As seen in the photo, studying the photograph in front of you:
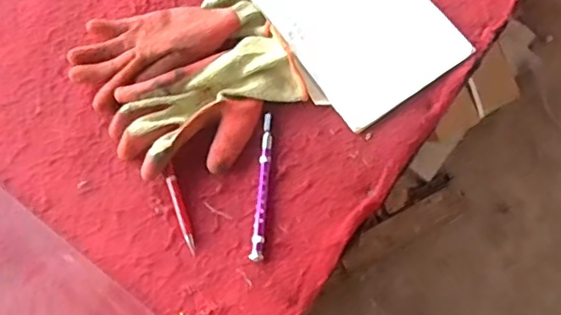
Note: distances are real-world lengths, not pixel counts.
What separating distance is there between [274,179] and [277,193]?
1.6 cm

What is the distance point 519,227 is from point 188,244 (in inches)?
44.48

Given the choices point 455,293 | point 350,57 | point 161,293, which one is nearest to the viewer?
point 161,293

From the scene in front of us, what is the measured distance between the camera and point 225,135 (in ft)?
2.092

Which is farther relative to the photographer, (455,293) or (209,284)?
(455,293)

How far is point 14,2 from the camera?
72.5 centimetres

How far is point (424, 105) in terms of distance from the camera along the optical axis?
2.178ft

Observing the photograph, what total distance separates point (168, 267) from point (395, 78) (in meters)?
0.334

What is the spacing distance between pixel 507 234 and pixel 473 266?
124 millimetres

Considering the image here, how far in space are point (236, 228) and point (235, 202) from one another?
29 millimetres

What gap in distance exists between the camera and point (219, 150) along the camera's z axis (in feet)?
2.084

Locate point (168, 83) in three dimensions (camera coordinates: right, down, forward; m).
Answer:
(-0.127, -0.084, 0.651)

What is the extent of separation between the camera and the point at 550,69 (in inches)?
62.31

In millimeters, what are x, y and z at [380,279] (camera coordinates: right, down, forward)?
(251, 304, 1435)

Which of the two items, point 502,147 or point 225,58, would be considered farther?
point 502,147

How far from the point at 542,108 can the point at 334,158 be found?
1.127 metres

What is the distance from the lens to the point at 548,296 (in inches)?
56.52

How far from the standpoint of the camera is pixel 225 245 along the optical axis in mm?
620

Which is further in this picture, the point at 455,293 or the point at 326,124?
the point at 455,293

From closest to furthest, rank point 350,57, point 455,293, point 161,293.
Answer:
point 161,293 → point 350,57 → point 455,293

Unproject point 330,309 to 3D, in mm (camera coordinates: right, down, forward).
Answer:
(124, 375, 1413)

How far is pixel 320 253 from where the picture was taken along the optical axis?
61.3 centimetres

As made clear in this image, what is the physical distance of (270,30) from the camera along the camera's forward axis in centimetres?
68.2
